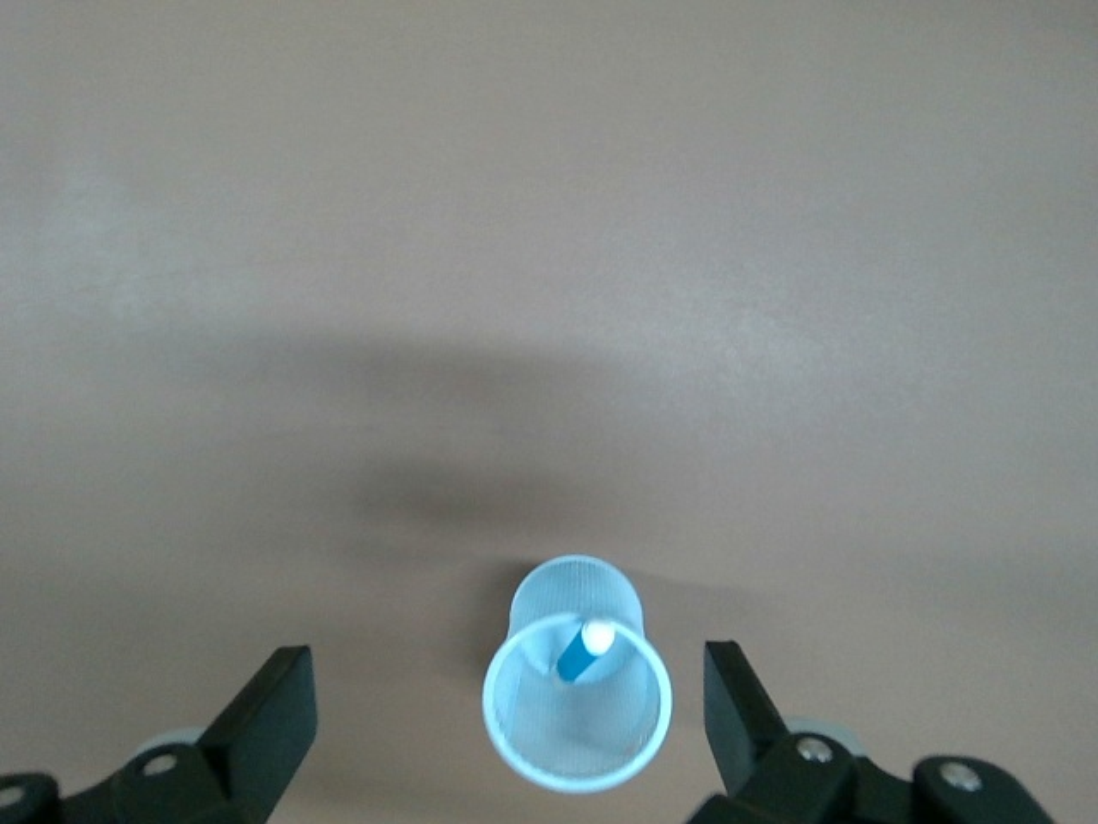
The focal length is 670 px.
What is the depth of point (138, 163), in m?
0.402
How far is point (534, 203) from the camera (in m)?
0.389
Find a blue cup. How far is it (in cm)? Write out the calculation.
Location: (575, 696)
Opposite edges: (546, 786), (623, 575)
Apparent span = sqrt((623 - 546)^2 + (786 - 575)^2) = 225 px
Real span ≈ 12.1 cm
Distance from the camera = focal length * real span / apparent span = 670 * 12.1 / 225 = 36.0 cm
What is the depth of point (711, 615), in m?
0.405
